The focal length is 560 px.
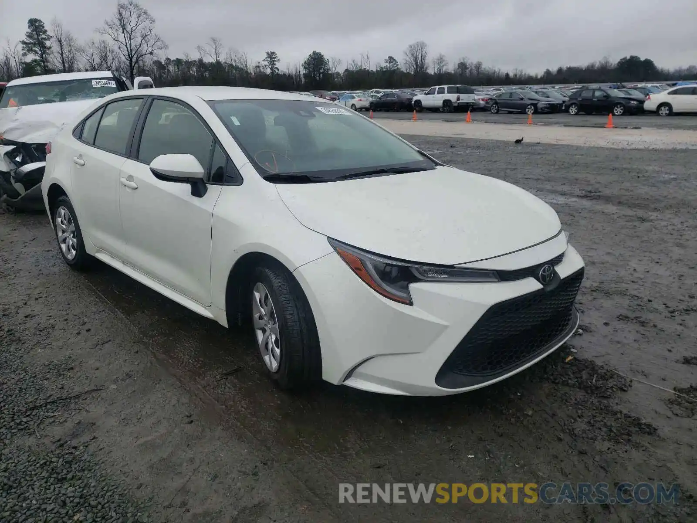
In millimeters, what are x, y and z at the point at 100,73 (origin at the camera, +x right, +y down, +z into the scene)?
(-4124, -3130, 9250)

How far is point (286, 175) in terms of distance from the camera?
3209 millimetres

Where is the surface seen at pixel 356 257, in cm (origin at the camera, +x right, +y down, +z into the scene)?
(4, -2, 257)

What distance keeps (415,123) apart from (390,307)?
2499cm

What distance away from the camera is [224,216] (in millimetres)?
3154

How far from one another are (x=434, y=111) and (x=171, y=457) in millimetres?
38178

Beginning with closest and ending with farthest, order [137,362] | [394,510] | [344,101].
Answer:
[394,510] < [137,362] < [344,101]

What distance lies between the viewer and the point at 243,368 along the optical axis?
3396 mm

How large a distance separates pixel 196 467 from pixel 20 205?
6737 millimetres

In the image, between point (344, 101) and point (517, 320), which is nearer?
point (517, 320)

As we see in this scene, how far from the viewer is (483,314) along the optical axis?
98.0 inches

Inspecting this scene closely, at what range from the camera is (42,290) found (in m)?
4.78

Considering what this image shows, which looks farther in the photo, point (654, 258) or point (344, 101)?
point (344, 101)

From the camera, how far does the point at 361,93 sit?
46.9 metres

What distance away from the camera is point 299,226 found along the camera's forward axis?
9.17 ft

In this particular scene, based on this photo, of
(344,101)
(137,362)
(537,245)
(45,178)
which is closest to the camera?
(537,245)

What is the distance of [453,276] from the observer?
8.32ft

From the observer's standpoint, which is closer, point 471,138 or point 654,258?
point 654,258

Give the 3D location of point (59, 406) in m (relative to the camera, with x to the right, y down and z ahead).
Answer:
(-1.59, 0.79, 3.04)

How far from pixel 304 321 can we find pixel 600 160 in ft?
35.9

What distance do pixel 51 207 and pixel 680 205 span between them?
7.60 meters

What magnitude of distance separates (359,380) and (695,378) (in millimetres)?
1995

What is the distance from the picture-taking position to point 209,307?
11.2ft
